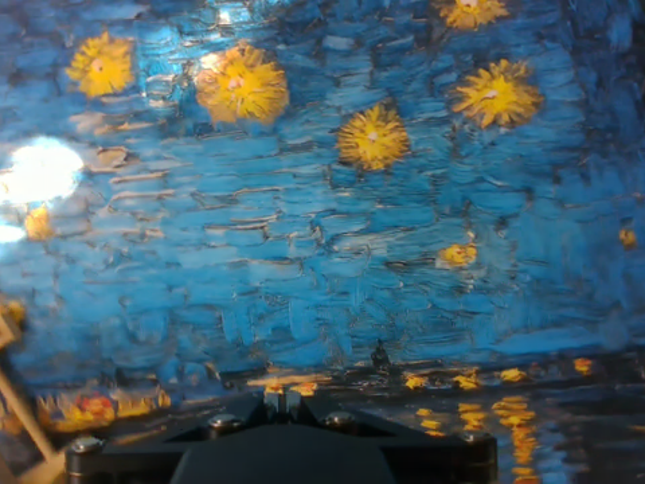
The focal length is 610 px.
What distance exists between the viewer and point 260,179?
1.495ft

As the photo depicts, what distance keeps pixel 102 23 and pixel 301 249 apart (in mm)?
223

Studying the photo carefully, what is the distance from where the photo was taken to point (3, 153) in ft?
1.47

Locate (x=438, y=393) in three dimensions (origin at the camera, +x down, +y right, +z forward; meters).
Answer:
(0.116, 0.089, 0.471)

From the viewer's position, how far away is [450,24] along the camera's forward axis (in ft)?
1.49

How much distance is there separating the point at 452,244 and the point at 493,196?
0.153ft

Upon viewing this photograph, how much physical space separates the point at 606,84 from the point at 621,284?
0.490ft

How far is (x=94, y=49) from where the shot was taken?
44.5cm

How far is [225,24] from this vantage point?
447mm

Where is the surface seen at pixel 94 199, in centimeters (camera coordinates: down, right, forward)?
(-3.2, -17.2, 45.2)

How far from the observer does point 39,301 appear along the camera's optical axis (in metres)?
0.46

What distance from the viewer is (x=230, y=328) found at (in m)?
0.46

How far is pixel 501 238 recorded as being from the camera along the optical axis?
0.47 meters

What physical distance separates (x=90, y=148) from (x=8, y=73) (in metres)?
0.08

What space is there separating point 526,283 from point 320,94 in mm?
210

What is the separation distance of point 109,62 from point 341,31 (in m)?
0.17

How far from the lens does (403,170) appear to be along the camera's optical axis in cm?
45.8

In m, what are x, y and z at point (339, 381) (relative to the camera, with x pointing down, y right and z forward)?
(0.107, 0.013, 0.468)
